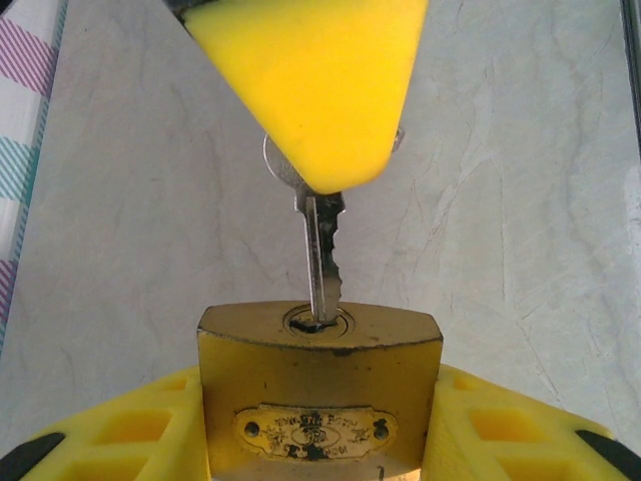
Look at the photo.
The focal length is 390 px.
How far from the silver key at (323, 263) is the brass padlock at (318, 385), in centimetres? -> roughly 2.2 cm
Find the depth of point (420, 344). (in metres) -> roughly 0.071 m
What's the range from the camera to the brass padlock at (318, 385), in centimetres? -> roughly 7.0 cm
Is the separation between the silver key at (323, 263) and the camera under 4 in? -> yes
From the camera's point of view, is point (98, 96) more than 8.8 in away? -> yes
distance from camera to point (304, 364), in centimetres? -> roughly 6.9 cm
